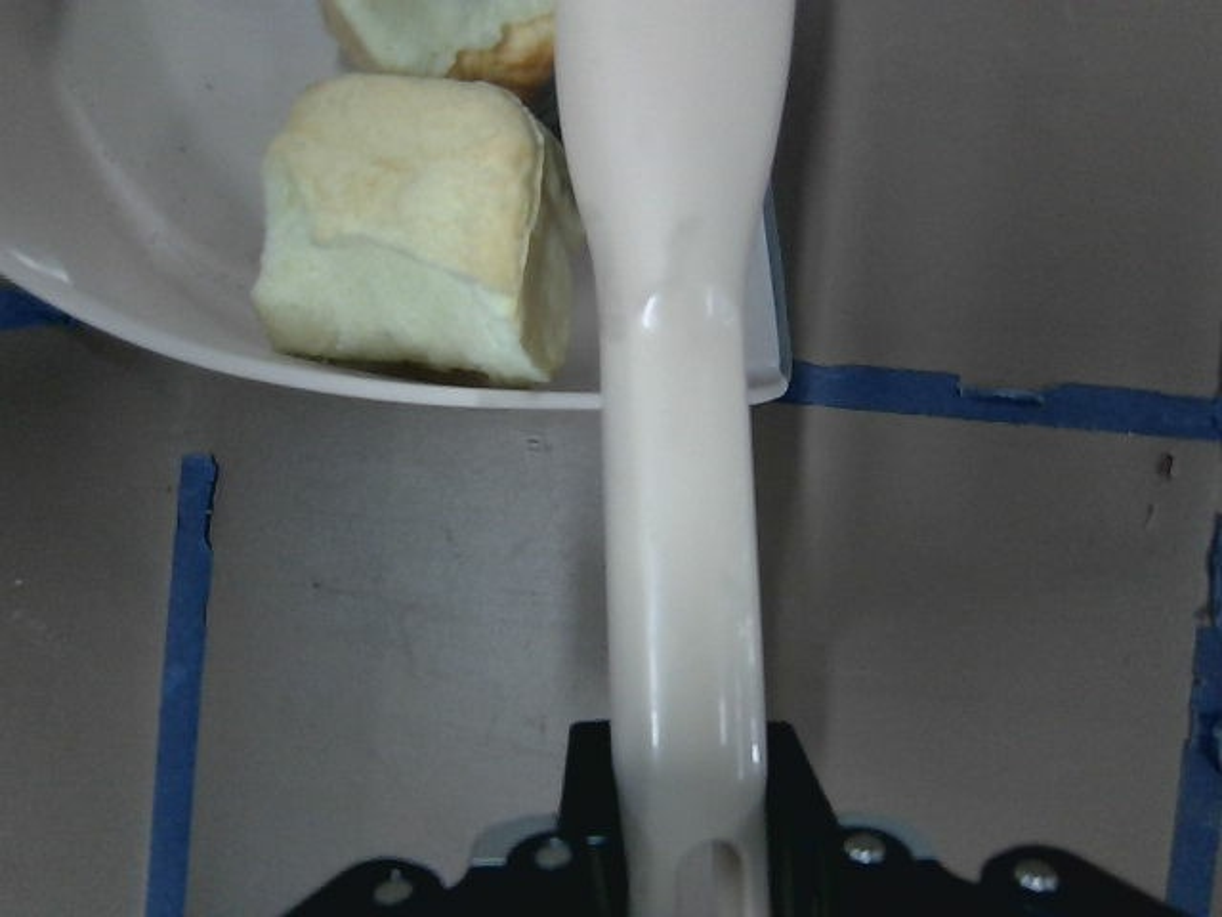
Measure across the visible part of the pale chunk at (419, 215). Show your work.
Real size ≈ 5.4 cm
Opposite edges: (402, 364), (435, 79)
Size in the image = √((435 − 402)² + (364 − 79)²) = 287 px
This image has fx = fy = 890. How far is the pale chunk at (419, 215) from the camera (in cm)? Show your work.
Distance = focal length × real size / size in the image = 890 × 5.4 / 287 = 16.7 cm
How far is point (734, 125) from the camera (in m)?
0.139
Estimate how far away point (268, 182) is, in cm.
17.4
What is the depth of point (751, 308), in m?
0.203
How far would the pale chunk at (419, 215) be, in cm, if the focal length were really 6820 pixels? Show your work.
Distance = focal length × real size / size in the image = 6820 × 5.4 / 287 = 128.3 cm
